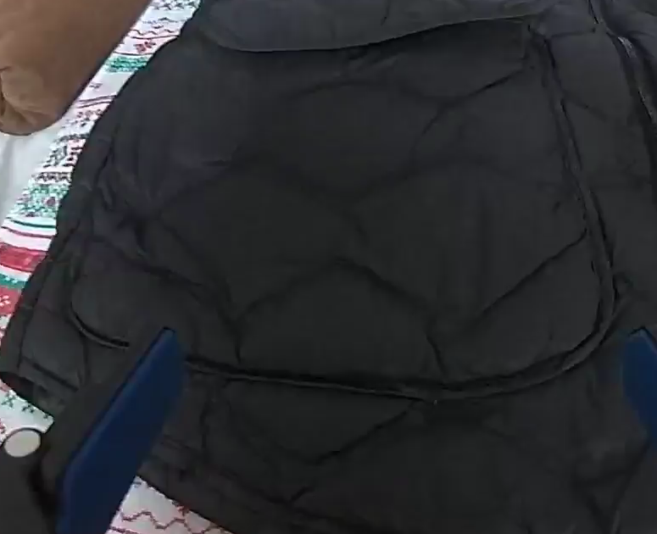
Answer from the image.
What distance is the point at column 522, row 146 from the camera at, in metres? 0.221 metres
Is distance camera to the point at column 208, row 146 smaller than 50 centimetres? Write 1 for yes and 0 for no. 1
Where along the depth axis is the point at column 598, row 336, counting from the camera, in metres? 0.177 metres
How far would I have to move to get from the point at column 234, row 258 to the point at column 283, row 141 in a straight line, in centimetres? 6.3 centimetres
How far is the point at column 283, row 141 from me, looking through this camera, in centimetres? 23.6 centimetres
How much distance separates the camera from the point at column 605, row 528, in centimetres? 14.1 centimetres
